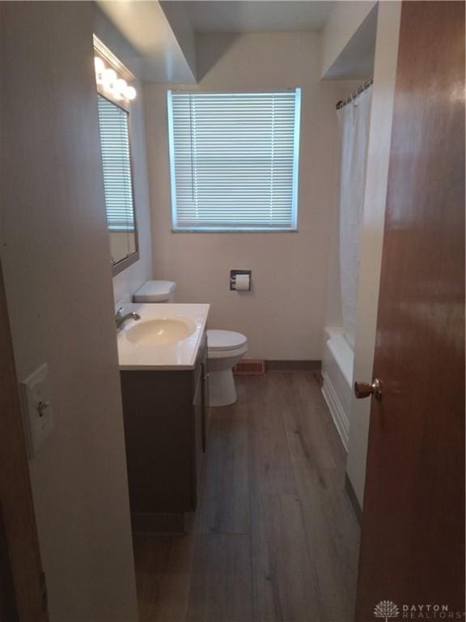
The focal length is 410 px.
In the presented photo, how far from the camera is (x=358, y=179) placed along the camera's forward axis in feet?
8.63

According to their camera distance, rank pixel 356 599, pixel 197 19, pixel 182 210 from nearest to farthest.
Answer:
pixel 356 599, pixel 197 19, pixel 182 210

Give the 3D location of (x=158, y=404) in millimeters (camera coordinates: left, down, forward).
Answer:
(315, 393, 1717)

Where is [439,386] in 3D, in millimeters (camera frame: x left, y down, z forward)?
(-385, 141, 760)

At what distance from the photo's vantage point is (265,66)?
304 centimetres

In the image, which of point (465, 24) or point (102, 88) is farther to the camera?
point (102, 88)

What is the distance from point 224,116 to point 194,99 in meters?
0.26

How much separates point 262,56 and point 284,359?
2.41m

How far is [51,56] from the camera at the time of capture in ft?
2.23

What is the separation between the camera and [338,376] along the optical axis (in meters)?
2.76

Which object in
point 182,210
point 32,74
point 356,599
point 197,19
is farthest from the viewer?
point 182,210

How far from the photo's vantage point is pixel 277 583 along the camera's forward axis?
5.38 ft

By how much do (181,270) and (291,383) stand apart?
1.33 metres

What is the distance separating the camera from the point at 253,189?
334cm

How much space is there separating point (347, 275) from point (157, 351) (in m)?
1.59

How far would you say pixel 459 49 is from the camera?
2.28 feet

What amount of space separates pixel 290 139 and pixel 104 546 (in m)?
3.05

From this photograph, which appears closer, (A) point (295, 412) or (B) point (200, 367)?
(B) point (200, 367)

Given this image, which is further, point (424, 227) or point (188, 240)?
point (188, 240)

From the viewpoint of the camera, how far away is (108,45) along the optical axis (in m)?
2.06

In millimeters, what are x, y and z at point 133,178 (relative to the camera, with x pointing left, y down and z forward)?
(671, -895, 2760)

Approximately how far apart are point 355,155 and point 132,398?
6.80 ft

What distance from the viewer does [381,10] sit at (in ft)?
5.28
